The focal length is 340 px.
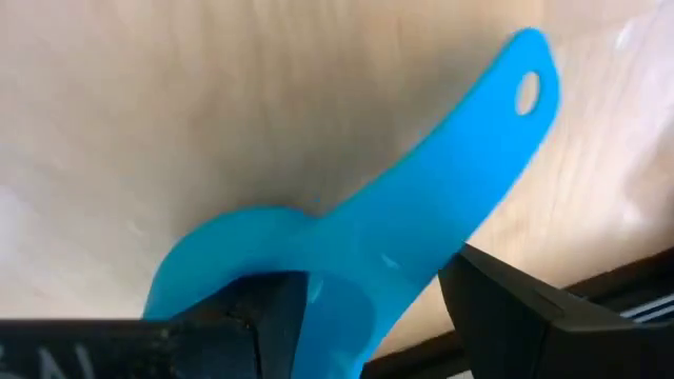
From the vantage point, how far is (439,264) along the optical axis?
9.3 centimetres

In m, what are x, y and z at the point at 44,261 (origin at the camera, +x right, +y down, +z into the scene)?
(-0.088, 0.021, 0.101)

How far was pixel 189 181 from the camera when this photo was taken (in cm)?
9.6

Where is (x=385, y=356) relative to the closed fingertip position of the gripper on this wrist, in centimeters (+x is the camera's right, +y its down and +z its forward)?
(1.3, 6.4, 6.2)

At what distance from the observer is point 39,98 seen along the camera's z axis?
2.98 inches

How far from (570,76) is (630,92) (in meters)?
0.03

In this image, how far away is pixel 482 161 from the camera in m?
0.09

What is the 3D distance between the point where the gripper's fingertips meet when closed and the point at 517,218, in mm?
69

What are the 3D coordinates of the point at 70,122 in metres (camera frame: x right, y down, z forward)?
(-0.063, -0.016, 0.080)

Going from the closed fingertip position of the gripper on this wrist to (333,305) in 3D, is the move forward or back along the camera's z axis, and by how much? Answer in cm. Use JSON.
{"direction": "back", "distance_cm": 2.0}

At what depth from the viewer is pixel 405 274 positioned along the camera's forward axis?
9.0 centimetres

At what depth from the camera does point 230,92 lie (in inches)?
3.31

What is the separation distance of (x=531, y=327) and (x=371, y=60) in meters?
0.07

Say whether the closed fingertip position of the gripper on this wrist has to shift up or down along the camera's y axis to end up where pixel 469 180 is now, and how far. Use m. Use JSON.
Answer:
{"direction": "up", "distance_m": 0.021}

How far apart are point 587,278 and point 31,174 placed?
0.23 metres

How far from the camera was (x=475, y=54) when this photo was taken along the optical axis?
0.09 metres

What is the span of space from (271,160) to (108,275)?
0.07 metres

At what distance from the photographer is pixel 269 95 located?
87 millimetres

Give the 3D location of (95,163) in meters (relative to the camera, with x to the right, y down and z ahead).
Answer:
(-0.062, -0.007, 0.087)

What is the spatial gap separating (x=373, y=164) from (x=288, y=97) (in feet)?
0.11

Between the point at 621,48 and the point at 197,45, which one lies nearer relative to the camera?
the point at 197,45

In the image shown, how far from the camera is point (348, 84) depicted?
3.53 inches

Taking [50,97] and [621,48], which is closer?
[50,97]

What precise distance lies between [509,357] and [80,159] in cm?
10.9
